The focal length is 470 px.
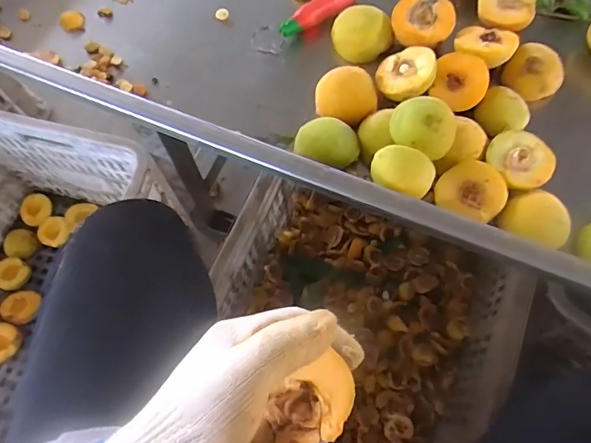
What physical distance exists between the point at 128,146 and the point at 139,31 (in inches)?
6.17

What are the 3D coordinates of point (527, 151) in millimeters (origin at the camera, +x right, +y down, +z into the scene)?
(217, -66, 434)

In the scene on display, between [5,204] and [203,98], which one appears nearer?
[203,98]

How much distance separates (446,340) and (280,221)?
0.314 metres

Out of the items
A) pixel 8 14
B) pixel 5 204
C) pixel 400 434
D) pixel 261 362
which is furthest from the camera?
pixel 5 204

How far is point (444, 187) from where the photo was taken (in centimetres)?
43.0

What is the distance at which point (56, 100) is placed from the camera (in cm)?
101.2

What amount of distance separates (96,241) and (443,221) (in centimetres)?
32.4

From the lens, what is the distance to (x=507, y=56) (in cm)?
47.2

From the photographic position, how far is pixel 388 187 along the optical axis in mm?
420

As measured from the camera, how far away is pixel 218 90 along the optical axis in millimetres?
521

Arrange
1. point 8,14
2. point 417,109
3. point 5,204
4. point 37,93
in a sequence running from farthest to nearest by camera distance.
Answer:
point 37,93 > point 5,204 > point 8,14 > point 417,109

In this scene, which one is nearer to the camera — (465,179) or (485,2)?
(465,179)

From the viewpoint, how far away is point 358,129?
467 millimetres

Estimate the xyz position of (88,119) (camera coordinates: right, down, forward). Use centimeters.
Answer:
(-43.6, -21.4, 99.8)

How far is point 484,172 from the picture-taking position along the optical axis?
0.425m

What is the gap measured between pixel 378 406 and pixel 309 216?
1.015 feet

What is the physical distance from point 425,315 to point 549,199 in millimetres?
329

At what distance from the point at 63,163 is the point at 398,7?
0.573 m

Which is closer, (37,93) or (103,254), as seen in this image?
(103,254)

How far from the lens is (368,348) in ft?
2.287

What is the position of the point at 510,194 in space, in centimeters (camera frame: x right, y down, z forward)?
(19.8, -2.5, 42.7)

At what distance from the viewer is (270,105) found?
1.710ft
